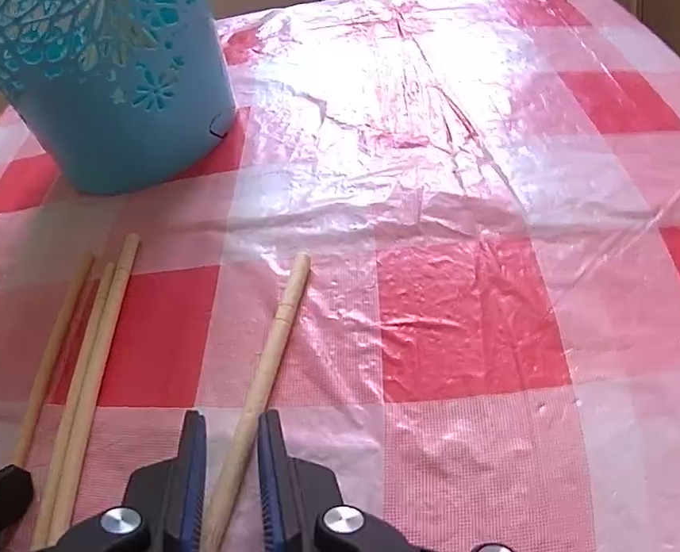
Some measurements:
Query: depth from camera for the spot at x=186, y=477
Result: 0.088m.
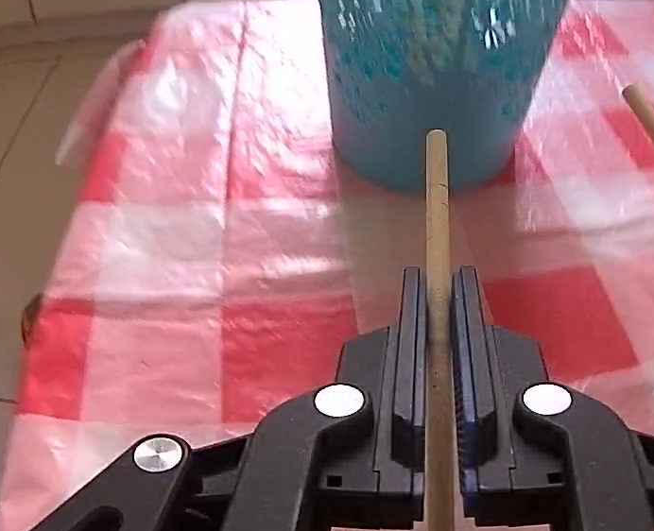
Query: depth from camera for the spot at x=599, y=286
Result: 0.241m.
